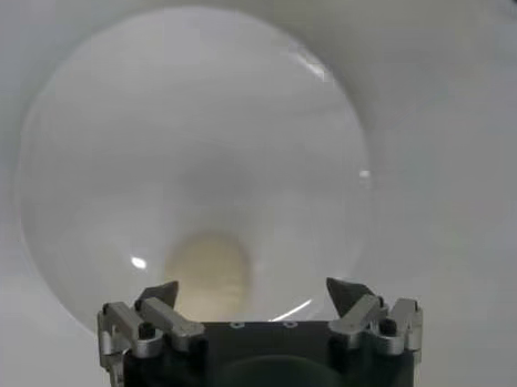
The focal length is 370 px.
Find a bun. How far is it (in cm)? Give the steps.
Position in the image: (208, 272)
Endpoints: (165, 277), (249, 277)
Span in pixels = 249 - 165 = 84 px
True span ≈ 8.0 cm
Distance = focal length * true span / span in pixels = 370 * 8.0 / 84 = 35.2 cm
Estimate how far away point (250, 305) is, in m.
0.360
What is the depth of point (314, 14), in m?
0.345
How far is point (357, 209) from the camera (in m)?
0.355
